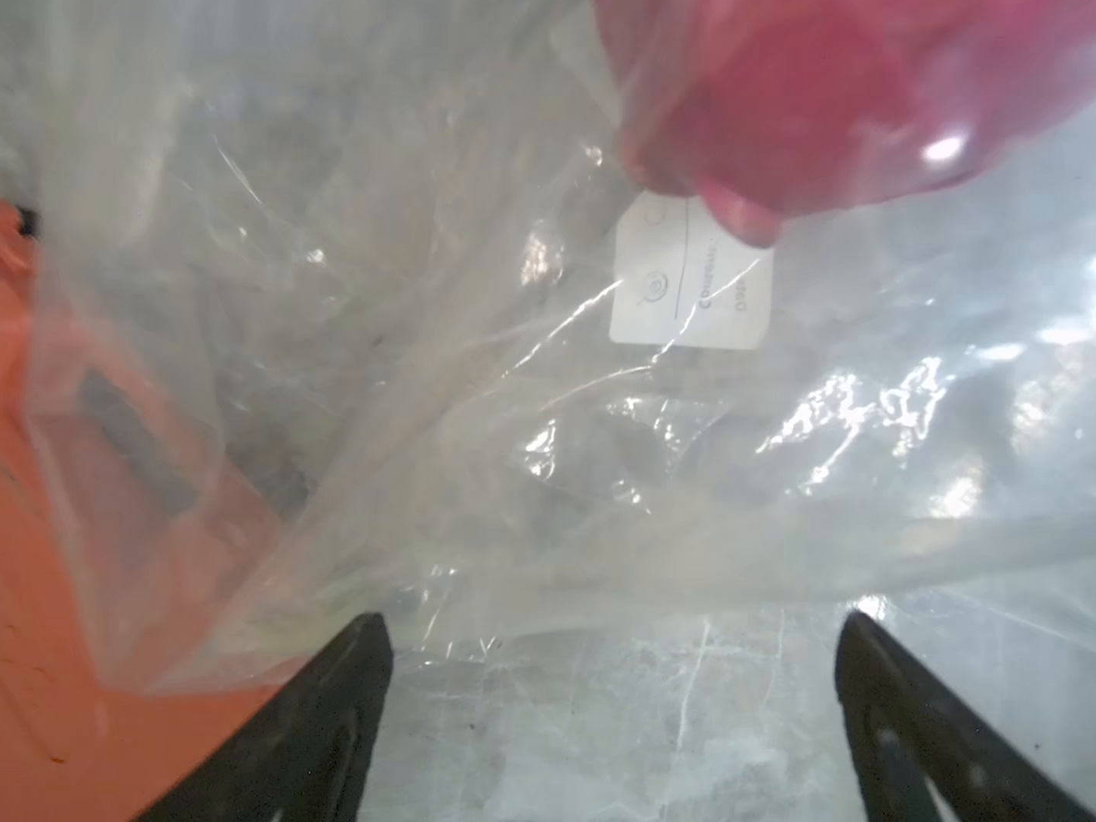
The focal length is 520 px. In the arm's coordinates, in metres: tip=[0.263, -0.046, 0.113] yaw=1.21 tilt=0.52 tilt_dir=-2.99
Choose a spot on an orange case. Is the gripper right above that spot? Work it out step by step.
Orange case: pixel (44, 747)
Spot straight below the gripper: (684, 493)
Offset right in the image ≈ -0.247 m
Offset up in the image ≈ -0.096 m
Image right, in the arm's axes = (cos(yaw), sin(yaw)) = (cos(1.21), sin(1.21)) = (0.353, 0.936)
Image up, in the arm's axes = (-sin(yaw), cos(yaw)) = (-0.936, 0.353)
Move = offset right × image right + offset up × image up = -0.247 × (0.353, 0.936) + (-0.096) × (-0.936, 0.353) = (0.003, -0.265) m
New position = tip + move = (0.263, -0.046) + (0.003, -0.265) = (0.266, -0.311) m
Length of the move = √(0.003² + (-0.265)²) = 0.265 m
Lined up (within 0.02 m)? 0.265 ≥ 0.02, so no
